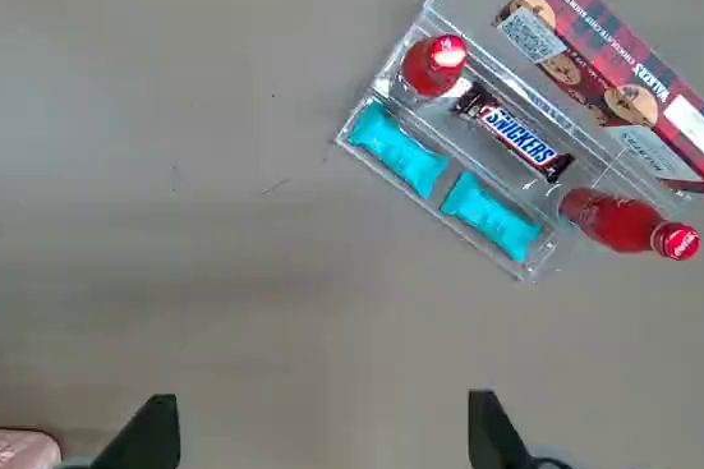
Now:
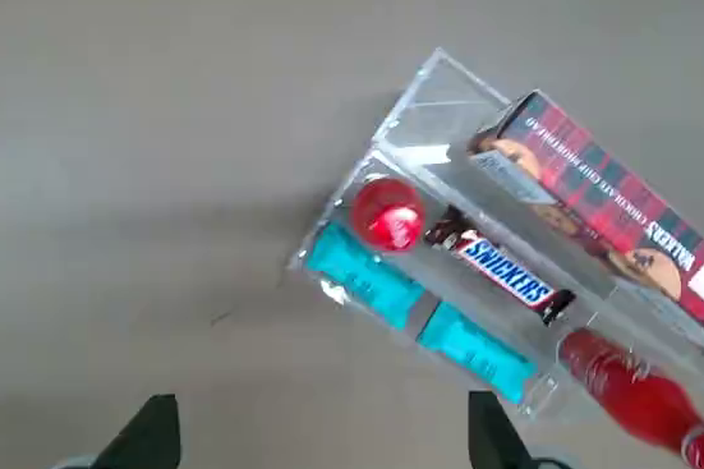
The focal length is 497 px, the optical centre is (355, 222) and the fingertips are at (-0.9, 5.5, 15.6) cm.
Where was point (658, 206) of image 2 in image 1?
[644, 51]
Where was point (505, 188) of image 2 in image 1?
[523, 52]
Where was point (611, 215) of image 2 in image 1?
[608, 57]
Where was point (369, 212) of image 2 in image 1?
[424, 59]
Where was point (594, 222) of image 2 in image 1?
[595, 63]
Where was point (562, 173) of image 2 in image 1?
[573, 22]
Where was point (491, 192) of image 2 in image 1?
[510, 62]
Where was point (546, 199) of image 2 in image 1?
[558, 50]
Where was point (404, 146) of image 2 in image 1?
[444, 18]
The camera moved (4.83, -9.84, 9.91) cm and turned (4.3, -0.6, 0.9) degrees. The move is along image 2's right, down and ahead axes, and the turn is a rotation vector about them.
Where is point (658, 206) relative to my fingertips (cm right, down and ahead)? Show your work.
Match in image 1: (644, 51)
Lens distortion: small
With the camera's turn undone = (644, 51) rotated by (-4.3, 0.6, -0.9) degrees = (642, 86)
Parallax in y = 86 - 206 = -120 px
Pixels from centre = 86 - 222 = -136 px
Depth = (focal length · move down - pixels from centre · move ahead) / parallax = (497 · (-9.84) - (-136) · 9.91) / (-120) = (-4890.48 - (-1347.76)) / (-120) = -3542.72 / (-120) = 29.5 cm
Right of the camera ≈ 18.2 cm
Down from the camera ≈ -0.9 cm
Offset = (right, down, depth) - fingertips = (18.2, -0.9, 29.5) - (-0.9, 5.5, 15.6) = (19.1, -6.4, 13.9) cm
Is that point where the fingertips would close? no
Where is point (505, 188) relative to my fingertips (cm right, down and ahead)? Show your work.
Match in image 1: (523, 52)
Lens distortion: small
With the camera's turn undone = (523, 52) rotated by (-4.3, 0.6, -0.9) degrees = (523, 90)
Parallax in y = 90 - 188 = -98 px
Pixels from centre = 90 - 222 = -132 px
Depth = (focal length · move down - pixels from centre · move ahead) / parallax = (497 · (-9.84) - (-132) · 9.91) / (-98) = (-4890.48 - (-1308.12)) / (-98) = -3582.36 / (-98) = 36.6 cm
Right of the camera = (x - centre x) · depth / focal length = (505 - 355) · 36.6 / 497 = 11.0 cm
Down from the camera = (y - centre y) · depth / focal length = (188 - 222) · 36.6 / 497 = -2.5 cm
Offset = (right, down, depth) - fingertips = (11.0, -2.5, 36.6) - (-0.9, 5.5, 15.6) = (11.9, -8.0, 21.0) cm
Is that point where the fingertips would close? no
